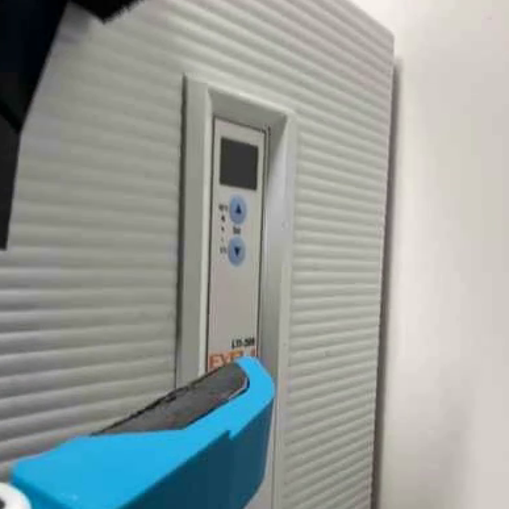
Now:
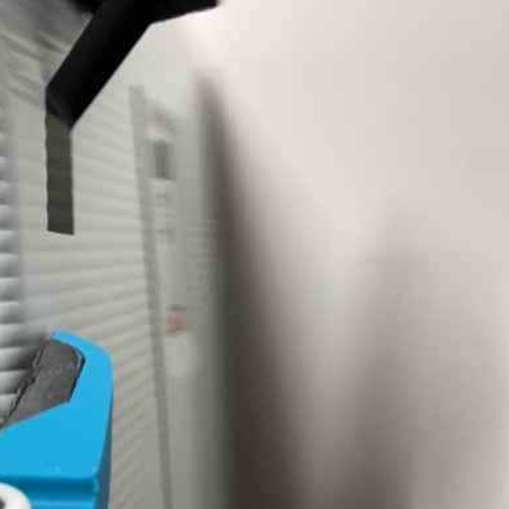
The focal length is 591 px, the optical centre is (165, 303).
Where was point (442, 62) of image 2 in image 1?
out of view
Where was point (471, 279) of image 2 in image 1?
out of view
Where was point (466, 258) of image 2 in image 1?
out of view
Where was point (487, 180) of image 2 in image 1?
out of view
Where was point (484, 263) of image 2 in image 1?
out of view
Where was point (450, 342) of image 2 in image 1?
out of view
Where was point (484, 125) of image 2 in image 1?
out of view
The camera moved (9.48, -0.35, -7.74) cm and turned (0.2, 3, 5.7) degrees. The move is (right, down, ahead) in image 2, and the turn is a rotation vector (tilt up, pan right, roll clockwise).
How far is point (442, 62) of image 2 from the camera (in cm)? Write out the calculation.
Same point in image 1: out of view, so can't triangulate
Estimated depth ≈ 41.3 cm
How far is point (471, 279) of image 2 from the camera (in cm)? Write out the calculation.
Same point in image 1: out of view, so can't triangulate
Estimated depth ≈ 41.4 cm
